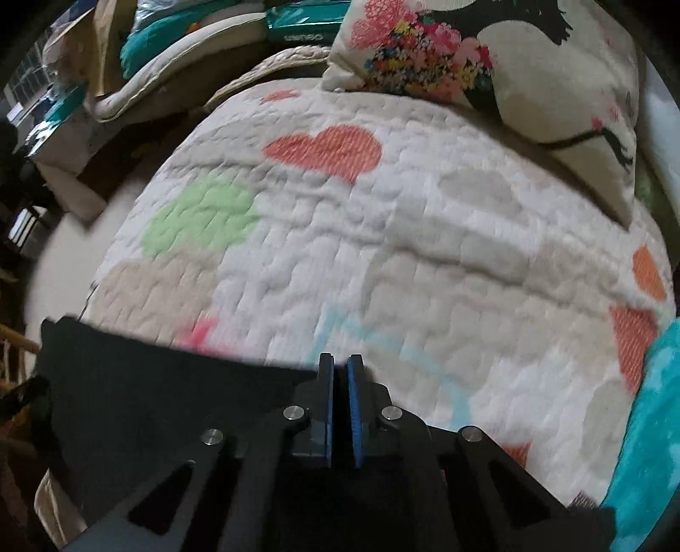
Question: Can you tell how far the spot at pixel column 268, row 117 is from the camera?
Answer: ~8.1 inches.

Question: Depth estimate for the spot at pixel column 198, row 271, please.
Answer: ~5.8 inches.

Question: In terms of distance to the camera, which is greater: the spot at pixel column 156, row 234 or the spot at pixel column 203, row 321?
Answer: The spot at pixel column 156, row 234.

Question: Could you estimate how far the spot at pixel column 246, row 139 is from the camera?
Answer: ~7.6 inches.

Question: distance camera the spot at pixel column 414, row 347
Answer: ~5.1 inches.

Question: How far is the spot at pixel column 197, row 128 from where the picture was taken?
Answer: ~9.3 inches.

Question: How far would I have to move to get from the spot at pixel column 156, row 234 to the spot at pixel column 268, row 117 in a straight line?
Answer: ~5.9 inches.

